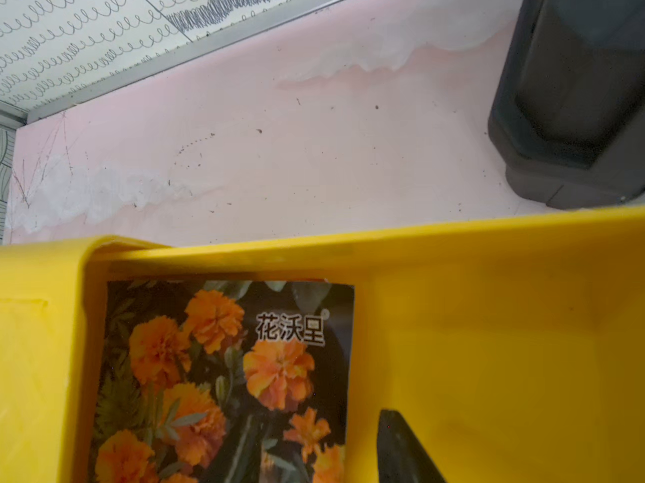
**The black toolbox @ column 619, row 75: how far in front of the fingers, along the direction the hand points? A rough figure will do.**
4 centimetres

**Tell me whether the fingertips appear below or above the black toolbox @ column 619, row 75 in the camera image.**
Below

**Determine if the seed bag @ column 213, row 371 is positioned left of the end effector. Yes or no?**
Yes

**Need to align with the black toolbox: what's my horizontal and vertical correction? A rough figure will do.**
Right: 8 centimetres, then up: 8 centimetres

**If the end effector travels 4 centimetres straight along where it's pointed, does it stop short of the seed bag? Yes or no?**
No

